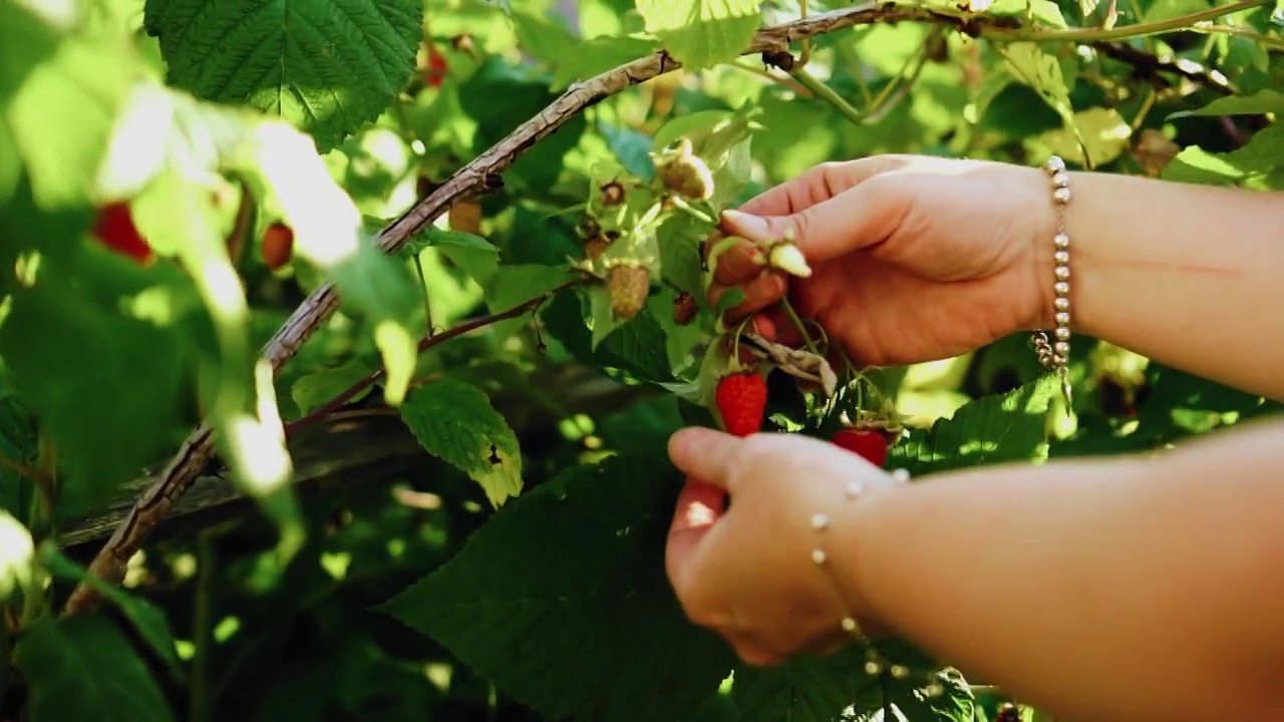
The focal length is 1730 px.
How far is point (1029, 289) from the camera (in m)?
0.560
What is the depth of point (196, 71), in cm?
46.5
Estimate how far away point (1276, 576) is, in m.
0.370
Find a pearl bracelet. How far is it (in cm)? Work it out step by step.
Pixel: (1060, 284)
Edges: (1058, 155), (1066, 402)
Size in the image = √((1066 − 1058)² + (402 − 155)²) = 247 px
Actual size ≈ 8.0 cm
Depth = focal length × actual size ÷ size in the image = 1730 × 8.0 ÷ 247 = 56.0 cm
